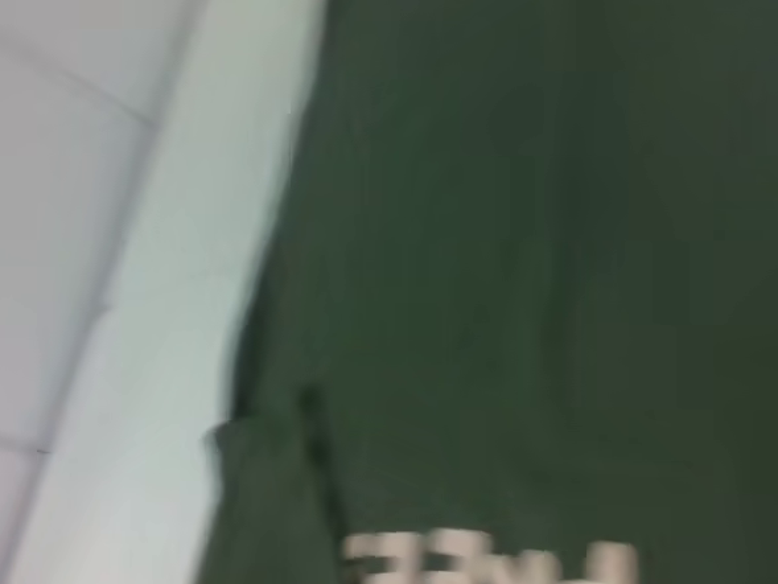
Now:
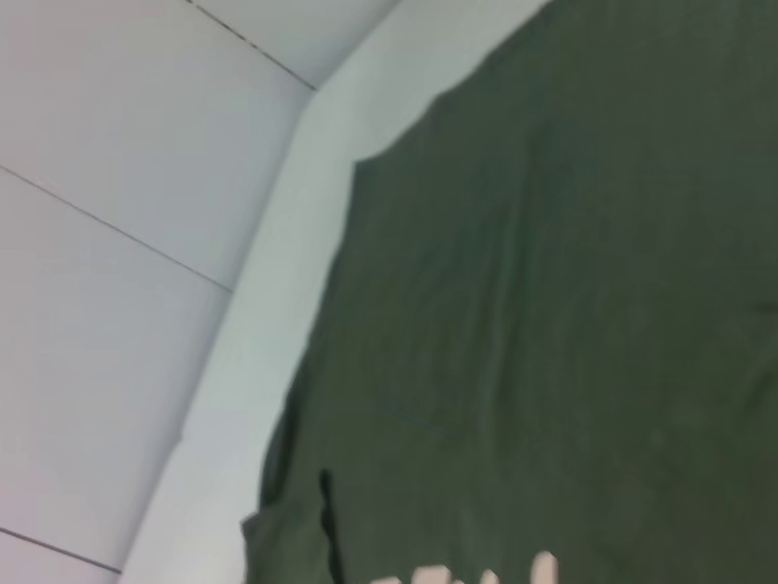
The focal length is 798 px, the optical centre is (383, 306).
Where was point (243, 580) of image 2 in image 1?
[215, 500]
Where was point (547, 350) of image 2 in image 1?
[605, 294]
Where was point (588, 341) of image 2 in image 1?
[664, 292]
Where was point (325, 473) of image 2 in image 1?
[310, 390]
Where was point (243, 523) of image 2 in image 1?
[210, 434]
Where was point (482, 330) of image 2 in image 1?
[510, 252]
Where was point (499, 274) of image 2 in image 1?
[530, 182]
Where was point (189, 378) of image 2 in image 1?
[109, 238]
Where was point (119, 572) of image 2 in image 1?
[45, 453]
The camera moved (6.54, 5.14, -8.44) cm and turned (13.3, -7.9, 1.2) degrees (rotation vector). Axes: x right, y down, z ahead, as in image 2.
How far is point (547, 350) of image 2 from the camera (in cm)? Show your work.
Same point in image 1: (605, 294)
Lens distortion: small
Without the rotation = (605, 294) rotated by (-13.3, 7.9, -1.2) degrees = (738, 480)
Parallax in x = 738 - 547 = 191 px
Pixels from centre = 738 - 383 = 355 px
Depth = (focal length * move right - pixels from centre * move ahead) / parallax = (798 * 6.54 - 355 * (-8.44)) / 191 = (5218.92 - (-2996.2)) / 191 = 8215.12 / 191 = 43.0 cm
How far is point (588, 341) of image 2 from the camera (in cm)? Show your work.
Same point in image 1: (664, 292)
Lens distortion: small
Without the rotation = (664, 292) rotated by (-13.3, 7.9, -1.2) degrees = (805, 478)
Parallax in x = 805 - 588 = 217 px
Pixels from centre = 805 - 383 = 422 px
Depth = (focal length * move right - pixels from centre * move ahead) / parallax = (798 * 6.54 - 422 * (-8.44)) / 217 = (5218.92 - (-3561.68)) / 217 = 8780.6 / 217 = 40.5 cm
